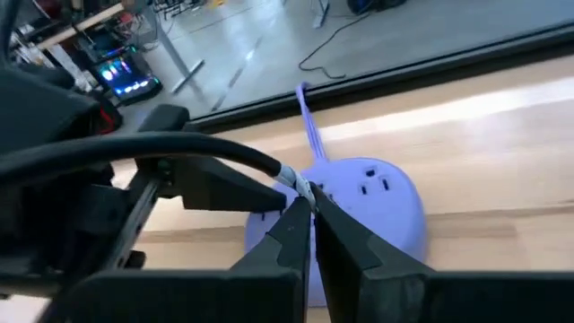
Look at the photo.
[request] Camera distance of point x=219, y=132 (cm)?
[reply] 36.4
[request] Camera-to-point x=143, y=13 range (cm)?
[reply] 257.8
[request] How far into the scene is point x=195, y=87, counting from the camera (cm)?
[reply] 275.5
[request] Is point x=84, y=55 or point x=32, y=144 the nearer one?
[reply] point x=32, y=144
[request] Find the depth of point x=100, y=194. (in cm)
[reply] 14.6
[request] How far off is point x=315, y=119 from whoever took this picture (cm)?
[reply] 30.3
